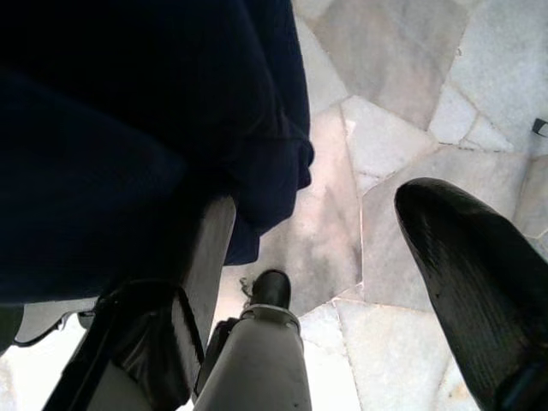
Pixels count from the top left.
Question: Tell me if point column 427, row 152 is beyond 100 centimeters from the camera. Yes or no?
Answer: no

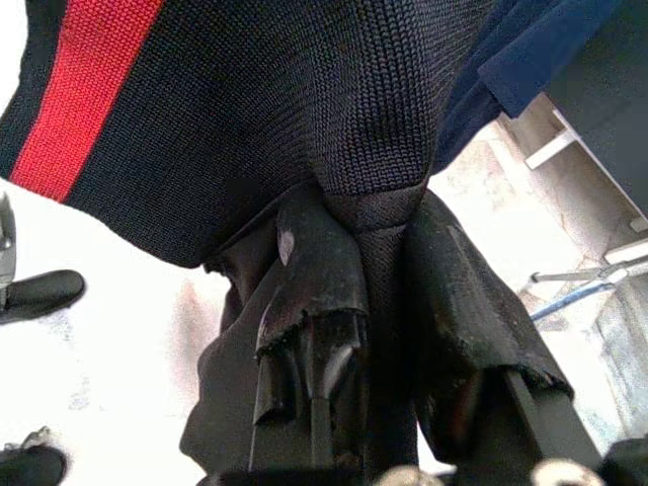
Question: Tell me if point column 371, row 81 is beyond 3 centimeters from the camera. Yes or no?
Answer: yes

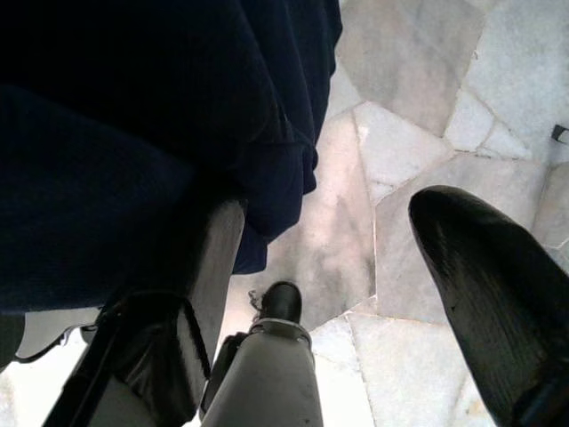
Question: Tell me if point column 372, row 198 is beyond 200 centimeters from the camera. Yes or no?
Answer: no

